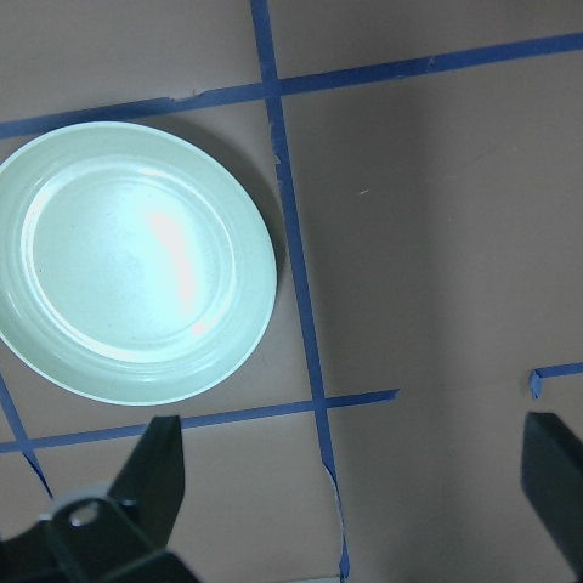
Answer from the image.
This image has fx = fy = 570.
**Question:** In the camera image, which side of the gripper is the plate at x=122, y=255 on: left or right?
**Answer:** Left.

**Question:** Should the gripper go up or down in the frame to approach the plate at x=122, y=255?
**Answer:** Up.

